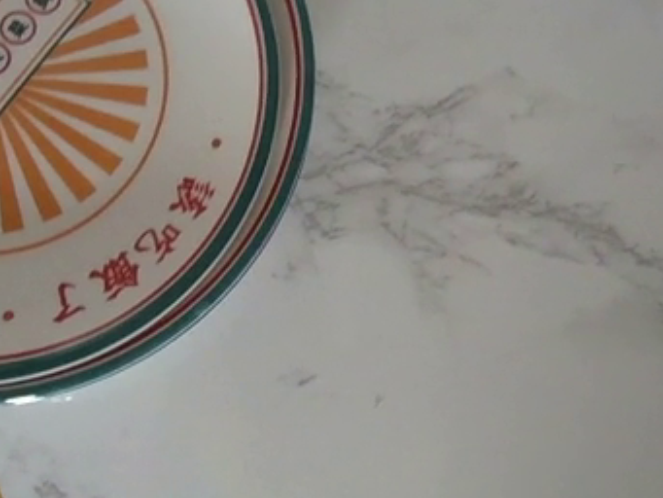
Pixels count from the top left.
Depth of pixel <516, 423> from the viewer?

roughly 9.9 inches

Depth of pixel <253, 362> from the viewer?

roughly 10.0 inches

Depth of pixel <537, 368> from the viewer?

roughly 10.0 inches

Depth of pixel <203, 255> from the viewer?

roughly 9.0 inches

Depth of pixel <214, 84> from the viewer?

roughly 9.7 inches

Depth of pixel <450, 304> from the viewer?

roughly 10.2 inches

